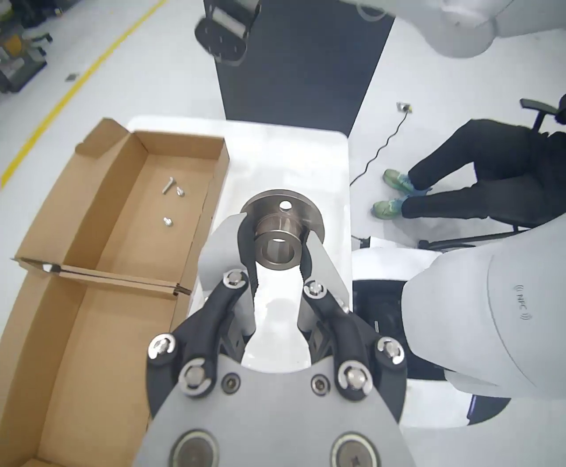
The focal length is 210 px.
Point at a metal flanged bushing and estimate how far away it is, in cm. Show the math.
Location: (284, 216)
Edges: (273, 189), (297, 264)
Span in the image = √((297 - 273)² + (264 - 189)²) = 79 px
Physical span ≈ 4.9 cm
Depth = focal length × physical span / span in the image = 210 × 4.9 / 79 = 13.0 cm
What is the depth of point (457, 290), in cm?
28.4
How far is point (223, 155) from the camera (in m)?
0.447
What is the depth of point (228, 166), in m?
0.499
